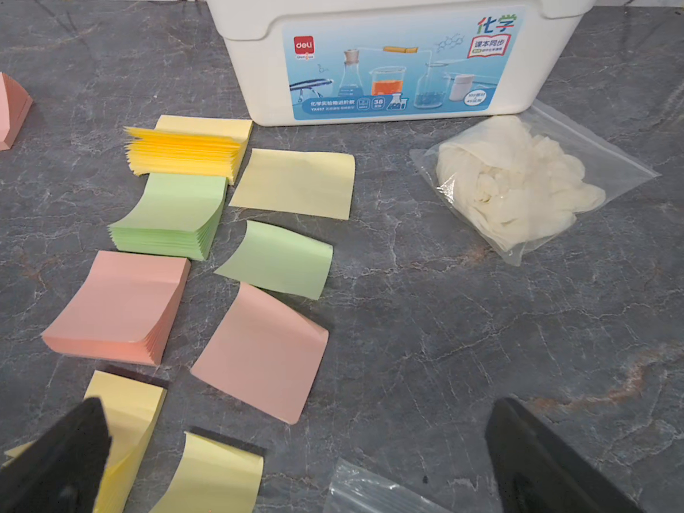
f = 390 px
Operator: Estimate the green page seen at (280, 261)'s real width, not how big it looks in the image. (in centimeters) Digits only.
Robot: 4.8
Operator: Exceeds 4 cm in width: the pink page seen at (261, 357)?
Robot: yes
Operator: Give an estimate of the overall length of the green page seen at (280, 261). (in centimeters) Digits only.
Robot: 7.7
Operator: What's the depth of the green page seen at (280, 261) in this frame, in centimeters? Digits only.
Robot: 31.2
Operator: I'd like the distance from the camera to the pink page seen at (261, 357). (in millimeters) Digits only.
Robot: 271
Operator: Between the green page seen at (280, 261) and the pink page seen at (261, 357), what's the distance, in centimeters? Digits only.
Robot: 7.1
